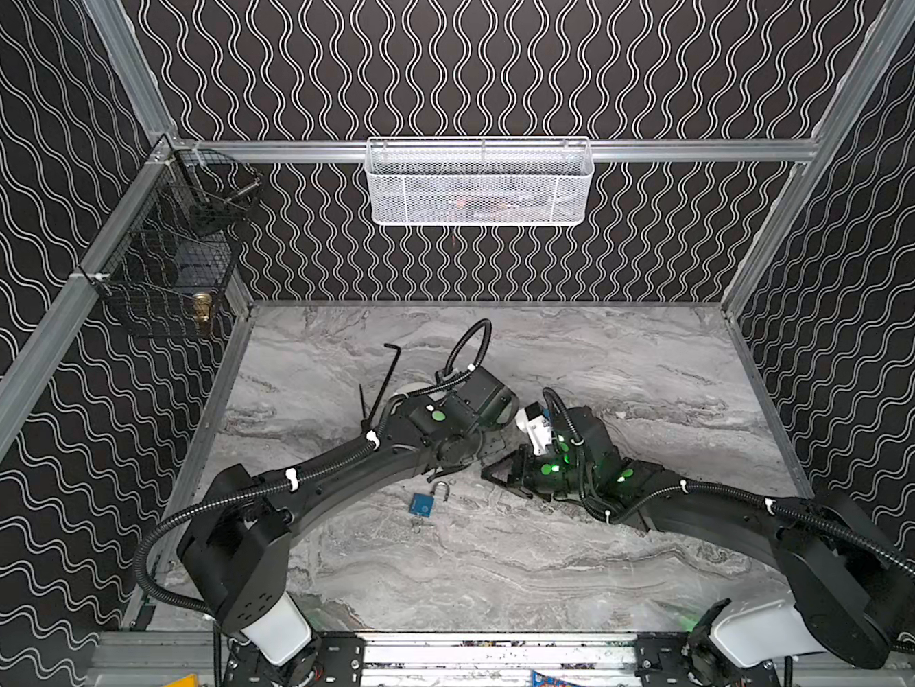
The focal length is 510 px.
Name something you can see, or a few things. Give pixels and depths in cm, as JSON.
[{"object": "blue padlock", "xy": [420, 504], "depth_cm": 90.8}, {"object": "white mesh basket", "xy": [541, 188], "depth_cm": 95.9}, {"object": "black wire basket", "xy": [172, 270], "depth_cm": 93.1}, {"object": "black hex key", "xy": [390, 370], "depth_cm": 110.1}]
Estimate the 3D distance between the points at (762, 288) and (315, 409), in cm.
101.0
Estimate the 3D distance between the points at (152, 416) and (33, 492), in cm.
27.2
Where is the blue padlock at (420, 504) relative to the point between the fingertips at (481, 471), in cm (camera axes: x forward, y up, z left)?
8.3, -7.7, 10.5
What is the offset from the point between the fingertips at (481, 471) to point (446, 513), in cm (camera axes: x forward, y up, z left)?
8.3, -9.3, 5.9
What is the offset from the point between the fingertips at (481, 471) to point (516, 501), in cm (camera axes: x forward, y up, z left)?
9.6, -7.5, -6.6
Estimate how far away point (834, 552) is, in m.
0.443
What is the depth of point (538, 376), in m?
1.088
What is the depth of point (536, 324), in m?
1.195
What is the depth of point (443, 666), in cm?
76.7
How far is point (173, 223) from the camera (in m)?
0.990
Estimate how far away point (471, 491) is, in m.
0.929
